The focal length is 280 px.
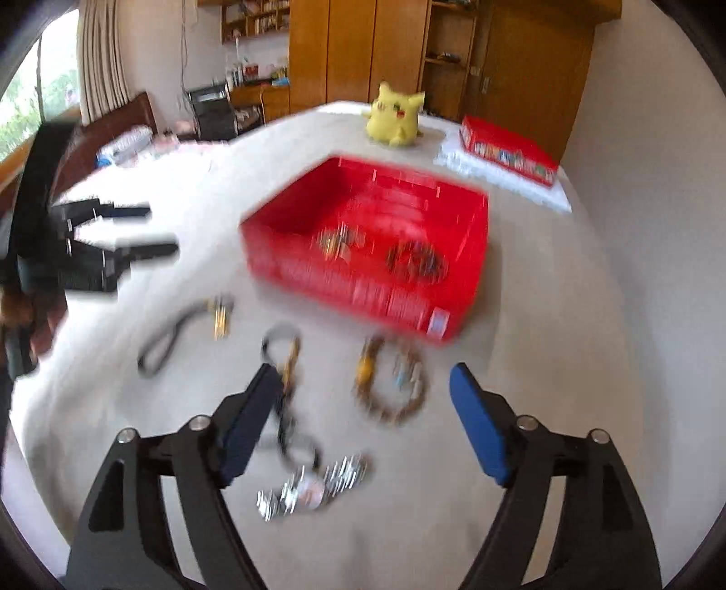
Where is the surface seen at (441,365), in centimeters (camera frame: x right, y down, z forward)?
(7.2, 6.3, 24.8)

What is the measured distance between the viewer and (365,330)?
10.62 inches

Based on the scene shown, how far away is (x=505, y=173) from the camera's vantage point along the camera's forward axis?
0.52 m

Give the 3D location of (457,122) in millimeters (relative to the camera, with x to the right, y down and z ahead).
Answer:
(769, -1440, 1875)

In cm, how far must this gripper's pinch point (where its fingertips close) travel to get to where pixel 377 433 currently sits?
10.6

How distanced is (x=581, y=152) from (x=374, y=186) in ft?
7.12

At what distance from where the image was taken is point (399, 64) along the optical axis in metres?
1.44

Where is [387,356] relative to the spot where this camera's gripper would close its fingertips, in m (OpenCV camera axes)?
(0.020, 0.018, 0.123)

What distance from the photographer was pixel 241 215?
1.254ft

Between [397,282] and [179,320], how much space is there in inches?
9.27

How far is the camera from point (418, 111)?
0.54 meters

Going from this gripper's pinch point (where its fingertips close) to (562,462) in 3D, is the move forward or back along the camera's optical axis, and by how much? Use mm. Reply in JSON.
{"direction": "back", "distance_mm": 75}

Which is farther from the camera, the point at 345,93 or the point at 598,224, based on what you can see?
the point at 345,93

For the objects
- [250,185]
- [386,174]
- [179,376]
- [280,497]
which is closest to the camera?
[280,497]

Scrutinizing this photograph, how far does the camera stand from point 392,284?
9.05 inches

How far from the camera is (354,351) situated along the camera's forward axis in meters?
0.25

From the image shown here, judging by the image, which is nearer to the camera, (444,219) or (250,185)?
(444,219)

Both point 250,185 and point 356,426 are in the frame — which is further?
point 250,185

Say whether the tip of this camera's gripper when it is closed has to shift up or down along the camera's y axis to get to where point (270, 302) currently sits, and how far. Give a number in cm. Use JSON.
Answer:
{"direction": "up", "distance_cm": 3.0}

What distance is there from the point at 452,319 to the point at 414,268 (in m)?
0.11

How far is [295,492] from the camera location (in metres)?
0.16

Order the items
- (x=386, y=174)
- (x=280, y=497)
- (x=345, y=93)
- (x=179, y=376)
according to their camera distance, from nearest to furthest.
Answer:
(x=280, y=497) → (x=179, y=376) → (x=386, y=174) → (x=345, y=93)

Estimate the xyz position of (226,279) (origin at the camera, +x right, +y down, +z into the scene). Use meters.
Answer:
(-0.163, -0.021, 0.300)

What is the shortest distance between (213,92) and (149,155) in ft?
2.29

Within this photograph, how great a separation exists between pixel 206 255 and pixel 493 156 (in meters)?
0.62

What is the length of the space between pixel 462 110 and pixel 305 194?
7.663 ft

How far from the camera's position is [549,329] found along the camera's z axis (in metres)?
0.28
